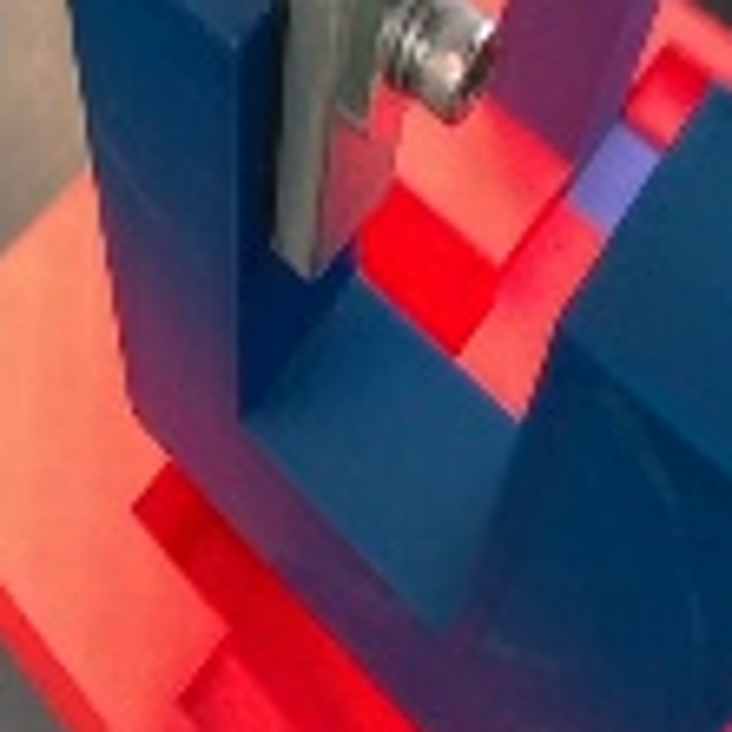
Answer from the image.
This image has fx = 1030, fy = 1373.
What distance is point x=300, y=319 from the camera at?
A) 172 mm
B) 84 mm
A
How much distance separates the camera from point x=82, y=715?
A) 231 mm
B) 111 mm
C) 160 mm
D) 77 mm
A
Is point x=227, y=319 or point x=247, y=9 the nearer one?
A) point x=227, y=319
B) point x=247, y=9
B
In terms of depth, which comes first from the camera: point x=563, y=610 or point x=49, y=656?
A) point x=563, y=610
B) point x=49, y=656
A
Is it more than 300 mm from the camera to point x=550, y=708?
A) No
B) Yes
A
